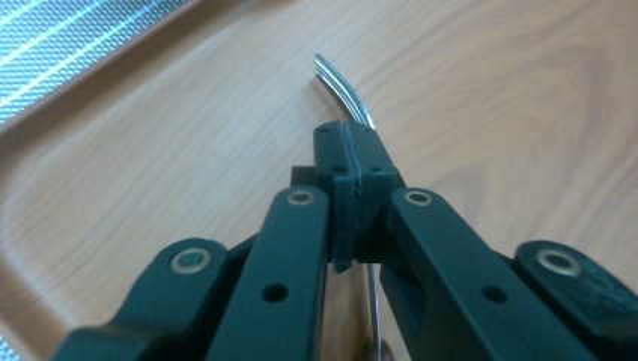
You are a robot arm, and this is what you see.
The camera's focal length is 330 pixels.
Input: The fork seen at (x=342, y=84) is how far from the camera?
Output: 5.2 inches.
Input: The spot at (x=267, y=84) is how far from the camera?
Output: 5.0 inches.
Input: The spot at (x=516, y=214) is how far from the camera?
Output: 5.4 inches.
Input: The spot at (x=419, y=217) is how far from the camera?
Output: 2.9 inches.
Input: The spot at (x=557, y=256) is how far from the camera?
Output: 2.6 inches.
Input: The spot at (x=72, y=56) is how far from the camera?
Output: 4.7 inches.
